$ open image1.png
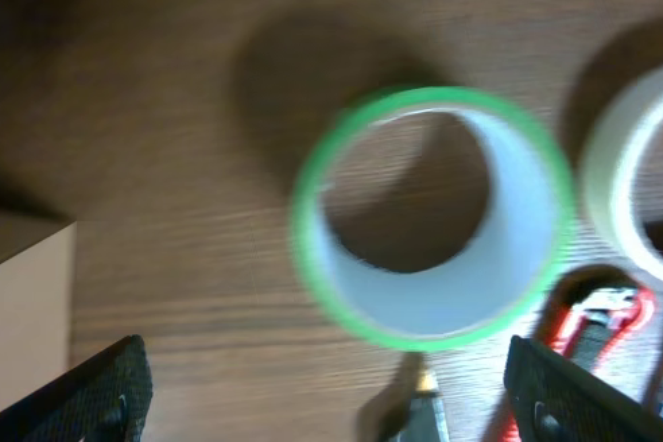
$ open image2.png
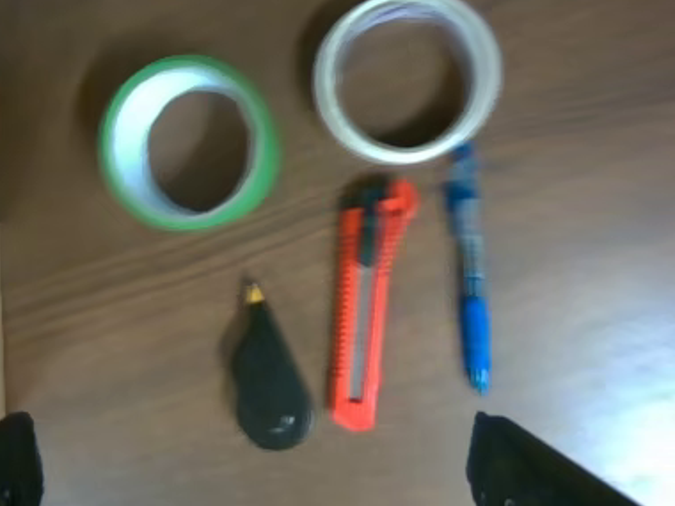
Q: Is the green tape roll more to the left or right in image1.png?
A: Right.
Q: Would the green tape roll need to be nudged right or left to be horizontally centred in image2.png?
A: Right.
